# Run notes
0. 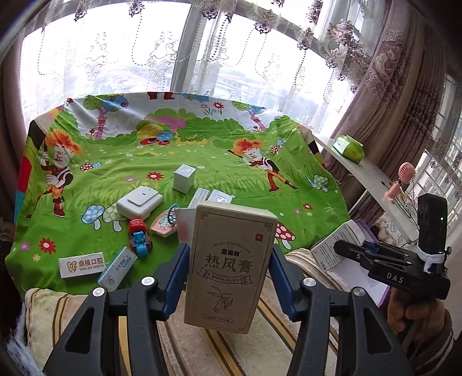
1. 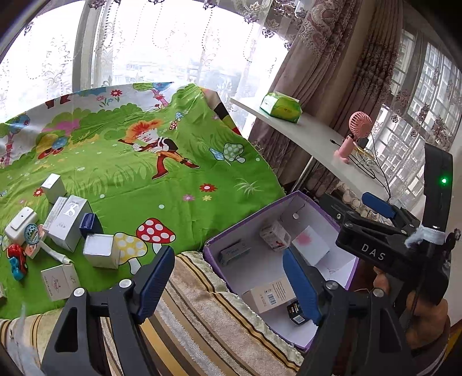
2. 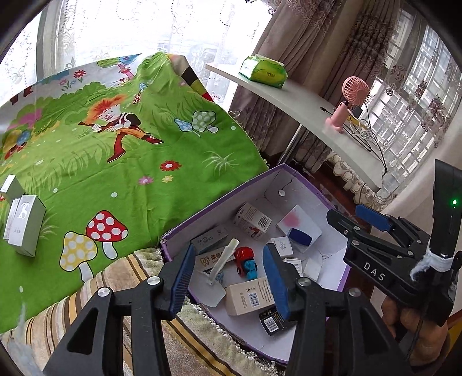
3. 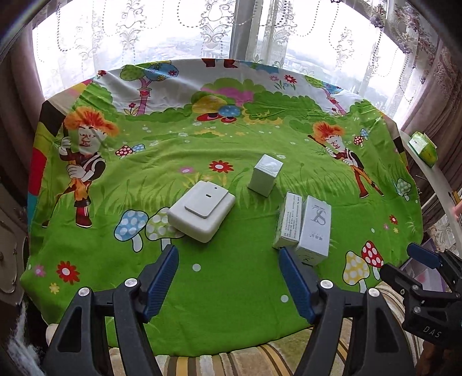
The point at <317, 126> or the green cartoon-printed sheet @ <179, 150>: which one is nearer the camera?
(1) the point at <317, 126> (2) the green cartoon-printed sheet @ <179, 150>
(2) the green cartoon-printed sheet @ <179, 150>
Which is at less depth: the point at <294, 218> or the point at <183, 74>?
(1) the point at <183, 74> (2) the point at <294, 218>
(2) the point at <294, 218>
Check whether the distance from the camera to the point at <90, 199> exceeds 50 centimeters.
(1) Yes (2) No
(2) No
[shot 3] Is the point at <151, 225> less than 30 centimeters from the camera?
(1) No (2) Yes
(2) Yes
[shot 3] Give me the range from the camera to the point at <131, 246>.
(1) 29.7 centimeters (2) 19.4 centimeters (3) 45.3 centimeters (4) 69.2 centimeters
(2) 19.4 centimeters
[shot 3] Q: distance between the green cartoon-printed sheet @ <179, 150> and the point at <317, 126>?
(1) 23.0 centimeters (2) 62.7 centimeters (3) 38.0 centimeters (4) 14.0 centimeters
(3) 38.0 centimeters
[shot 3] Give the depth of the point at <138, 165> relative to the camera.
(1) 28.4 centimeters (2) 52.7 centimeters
(1) 28.4 centimeters
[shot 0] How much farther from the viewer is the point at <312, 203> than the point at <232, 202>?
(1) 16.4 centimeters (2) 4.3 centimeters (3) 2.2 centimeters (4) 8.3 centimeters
(4) 8.3 centimeters
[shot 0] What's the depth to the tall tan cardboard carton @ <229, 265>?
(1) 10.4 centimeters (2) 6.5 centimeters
(1) 10.4 centimeters
